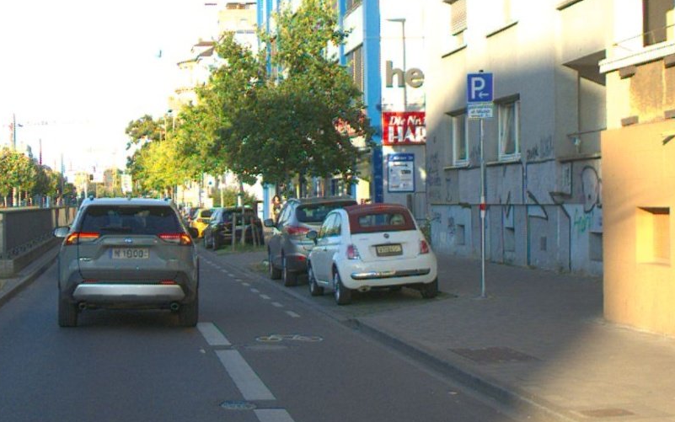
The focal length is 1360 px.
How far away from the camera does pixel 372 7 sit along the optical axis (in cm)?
4444

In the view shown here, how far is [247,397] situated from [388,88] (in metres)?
33.9

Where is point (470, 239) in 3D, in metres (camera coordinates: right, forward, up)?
(3.18, 33.14, -0.66)

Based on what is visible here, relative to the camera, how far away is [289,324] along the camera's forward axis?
18.2 metres

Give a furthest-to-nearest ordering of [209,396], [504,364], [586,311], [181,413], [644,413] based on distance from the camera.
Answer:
1. [586,311]
2. [504,364]
3. [209,396]
4. [181,413]
5. [644,413]

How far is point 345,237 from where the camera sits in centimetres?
2161

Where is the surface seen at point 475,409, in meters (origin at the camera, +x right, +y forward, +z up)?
(1.04, 10.47, -1.44)

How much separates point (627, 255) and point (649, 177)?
1125mm

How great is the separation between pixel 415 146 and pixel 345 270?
927 inches

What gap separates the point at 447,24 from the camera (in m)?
35.1

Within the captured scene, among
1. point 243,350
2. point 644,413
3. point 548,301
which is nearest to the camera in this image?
point 644,413

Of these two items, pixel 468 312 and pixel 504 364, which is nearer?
pixel 504 364

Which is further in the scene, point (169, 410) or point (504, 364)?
point (504, 364)

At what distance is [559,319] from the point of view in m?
16.5

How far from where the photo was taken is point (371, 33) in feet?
146

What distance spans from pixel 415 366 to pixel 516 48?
16456 mm

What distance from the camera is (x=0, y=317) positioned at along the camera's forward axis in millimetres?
18971

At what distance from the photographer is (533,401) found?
34.3ft

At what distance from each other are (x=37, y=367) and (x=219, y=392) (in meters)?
2.56

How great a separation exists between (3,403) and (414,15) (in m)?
35.2

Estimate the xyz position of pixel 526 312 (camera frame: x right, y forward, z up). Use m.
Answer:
(2.37, 17.38, -1.22)

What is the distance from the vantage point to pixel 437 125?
35887 mm
